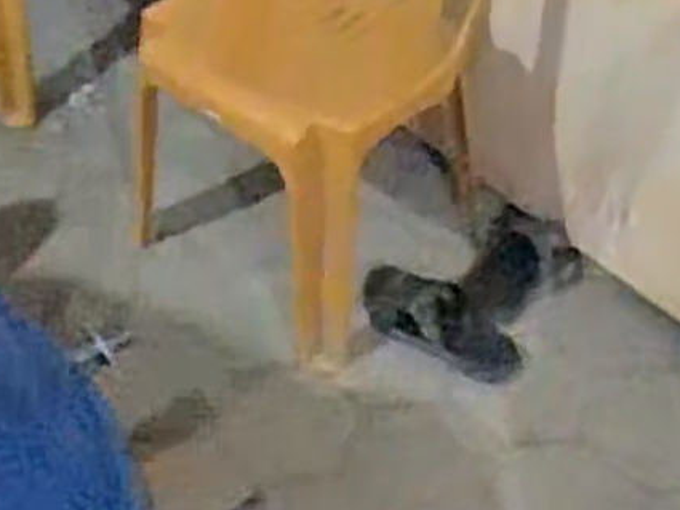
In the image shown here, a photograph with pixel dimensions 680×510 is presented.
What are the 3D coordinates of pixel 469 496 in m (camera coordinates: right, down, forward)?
(0.171, 0.321, 1.634)

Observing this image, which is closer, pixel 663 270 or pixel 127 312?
pixel 663 270

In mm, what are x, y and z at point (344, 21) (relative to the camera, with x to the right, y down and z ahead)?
(7, -334, 1733)

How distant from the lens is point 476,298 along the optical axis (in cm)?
182.9

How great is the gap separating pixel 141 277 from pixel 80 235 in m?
0.128

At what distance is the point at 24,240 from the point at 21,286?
0.079 metres

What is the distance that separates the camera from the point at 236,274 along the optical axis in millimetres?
1938

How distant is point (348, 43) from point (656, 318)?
23.90 inches

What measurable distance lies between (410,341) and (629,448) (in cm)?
33.7

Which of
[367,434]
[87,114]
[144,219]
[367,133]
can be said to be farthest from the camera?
[87,114]

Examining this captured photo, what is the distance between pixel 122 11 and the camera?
239.9cm

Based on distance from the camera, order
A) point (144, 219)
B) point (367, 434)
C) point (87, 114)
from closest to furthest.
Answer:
point (367, 434) → point (144, 219) → point (87, 114)

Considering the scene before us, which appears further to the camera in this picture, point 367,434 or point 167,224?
point 167,224

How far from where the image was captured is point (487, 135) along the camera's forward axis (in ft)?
6.210

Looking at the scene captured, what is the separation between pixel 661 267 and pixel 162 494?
0.788m

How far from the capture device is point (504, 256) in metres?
1.864

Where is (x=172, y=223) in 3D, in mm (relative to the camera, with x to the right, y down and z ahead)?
(-271, -51, 1944)

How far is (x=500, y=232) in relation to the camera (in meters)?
1.897

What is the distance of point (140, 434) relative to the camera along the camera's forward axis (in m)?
1.693

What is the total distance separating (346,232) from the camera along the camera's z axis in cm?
162.2

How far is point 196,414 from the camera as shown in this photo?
171.9cm

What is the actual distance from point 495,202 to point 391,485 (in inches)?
20.04

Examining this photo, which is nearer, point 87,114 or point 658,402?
point 658,402
